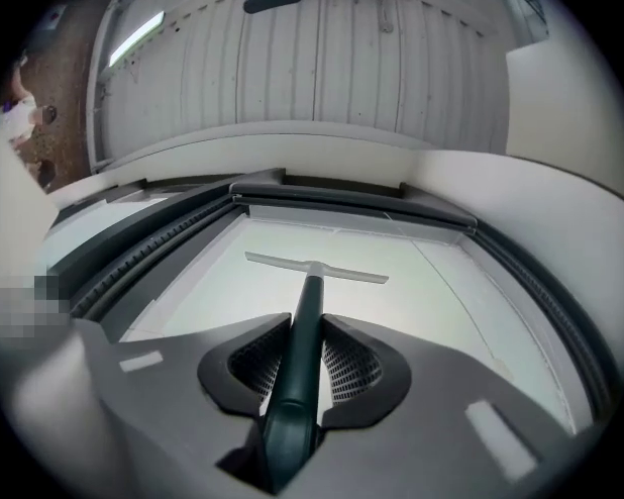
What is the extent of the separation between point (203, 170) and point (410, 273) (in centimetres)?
151.4

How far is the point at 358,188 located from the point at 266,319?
3.514ft

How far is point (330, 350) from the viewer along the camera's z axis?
9.4 centimetres

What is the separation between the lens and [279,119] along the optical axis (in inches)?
40.62

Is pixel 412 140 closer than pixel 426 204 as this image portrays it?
No

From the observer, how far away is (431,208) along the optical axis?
0.37 metres

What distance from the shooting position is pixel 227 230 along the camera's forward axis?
14.09 inches

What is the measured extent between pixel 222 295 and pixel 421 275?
380 mm

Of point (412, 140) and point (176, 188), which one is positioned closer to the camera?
point (412, 140)

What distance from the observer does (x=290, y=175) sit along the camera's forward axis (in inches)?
39.94

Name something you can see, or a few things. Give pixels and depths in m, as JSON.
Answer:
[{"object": "blade", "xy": [315, 265], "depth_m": 0.173}, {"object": "handle", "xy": [300, 364], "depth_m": 0.076}]

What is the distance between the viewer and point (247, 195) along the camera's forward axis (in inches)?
15.39

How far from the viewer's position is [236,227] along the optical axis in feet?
1.28

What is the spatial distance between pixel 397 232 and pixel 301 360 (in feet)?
1.44

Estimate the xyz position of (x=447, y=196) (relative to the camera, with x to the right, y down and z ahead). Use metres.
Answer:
(0.647, -0.245, 0.562)

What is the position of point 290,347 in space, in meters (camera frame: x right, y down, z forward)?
(-0.014, 0.063, 0.088)

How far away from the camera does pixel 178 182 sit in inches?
41.27

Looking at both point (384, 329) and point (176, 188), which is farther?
point (176, 188)
